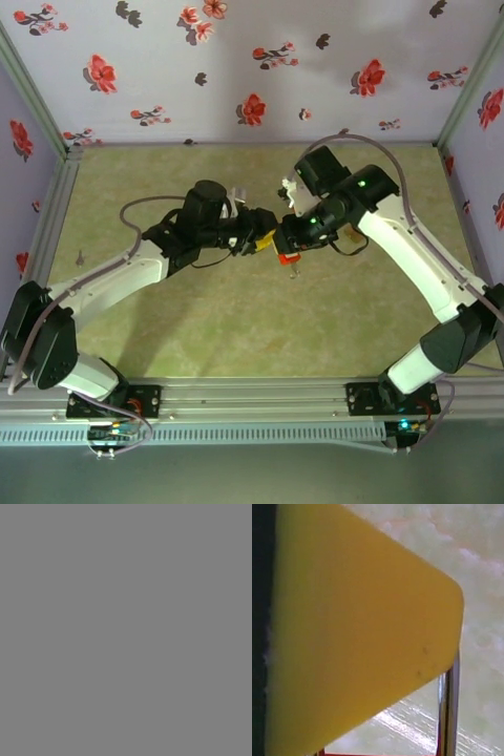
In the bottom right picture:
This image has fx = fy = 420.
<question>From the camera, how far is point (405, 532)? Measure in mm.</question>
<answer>329 millimetres, roughly.</answer>
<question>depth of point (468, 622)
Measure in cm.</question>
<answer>31.6 centimetres, roughly.</answer>
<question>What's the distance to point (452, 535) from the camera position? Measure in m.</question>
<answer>Its depth is about 0.316 metres.</answer>
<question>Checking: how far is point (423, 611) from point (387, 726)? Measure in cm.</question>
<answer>I get 29.6 centimetres.</answer>
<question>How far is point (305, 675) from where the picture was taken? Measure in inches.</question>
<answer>About 2.0 inches.</answer>
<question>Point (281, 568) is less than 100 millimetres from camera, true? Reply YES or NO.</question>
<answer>YES</answer>
